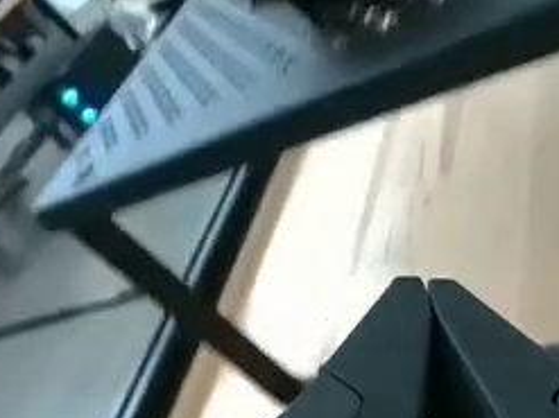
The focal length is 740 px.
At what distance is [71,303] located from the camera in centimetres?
246.3

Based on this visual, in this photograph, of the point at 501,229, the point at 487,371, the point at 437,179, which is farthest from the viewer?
the point at 437,179

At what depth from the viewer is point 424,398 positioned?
2.79 inches

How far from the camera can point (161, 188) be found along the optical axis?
238 millimetres

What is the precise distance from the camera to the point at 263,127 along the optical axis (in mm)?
202

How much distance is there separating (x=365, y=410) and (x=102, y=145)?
22.2cm

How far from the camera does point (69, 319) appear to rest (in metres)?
2.41

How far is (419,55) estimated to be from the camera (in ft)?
0.54

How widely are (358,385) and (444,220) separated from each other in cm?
24.9

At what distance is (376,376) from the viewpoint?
7.3cm

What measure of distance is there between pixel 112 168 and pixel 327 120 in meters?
0.09

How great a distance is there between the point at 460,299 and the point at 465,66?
8.2 centimetres

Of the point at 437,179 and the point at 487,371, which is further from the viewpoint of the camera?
the point at 437,179

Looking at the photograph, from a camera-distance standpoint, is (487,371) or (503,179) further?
(503,179)

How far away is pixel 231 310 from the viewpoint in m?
0.37

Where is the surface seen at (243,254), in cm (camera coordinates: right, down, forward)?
(-1.8, 2.4, 40.0)

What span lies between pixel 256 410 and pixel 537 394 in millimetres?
251

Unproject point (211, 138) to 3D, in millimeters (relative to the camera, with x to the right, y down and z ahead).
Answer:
(-19, -20, 216)

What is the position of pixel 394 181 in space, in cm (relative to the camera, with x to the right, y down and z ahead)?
(5.7, -1.3, 35.5)

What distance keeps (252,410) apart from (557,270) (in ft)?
0.45

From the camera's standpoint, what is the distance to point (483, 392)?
72mm

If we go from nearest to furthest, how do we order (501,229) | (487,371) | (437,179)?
(487,371), (501,229), (437,179)
